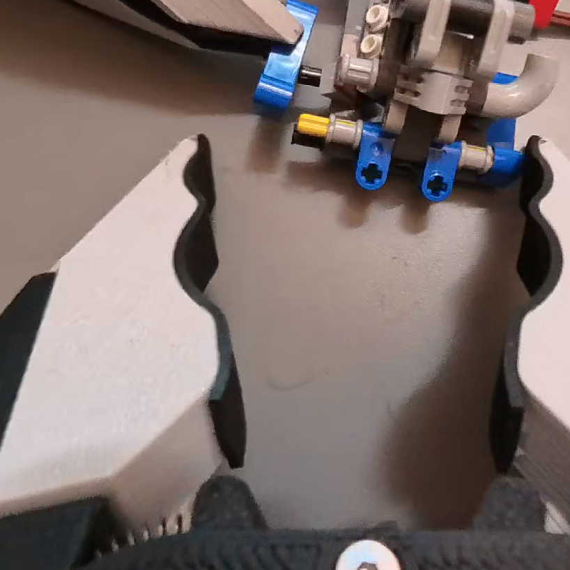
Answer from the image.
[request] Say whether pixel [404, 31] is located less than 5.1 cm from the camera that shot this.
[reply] No
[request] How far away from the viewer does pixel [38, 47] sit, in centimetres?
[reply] 16.3
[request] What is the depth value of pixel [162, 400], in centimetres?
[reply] 7.6
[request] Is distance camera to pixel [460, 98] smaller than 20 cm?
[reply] Yes
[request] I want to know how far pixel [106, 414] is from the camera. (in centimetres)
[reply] 7.5
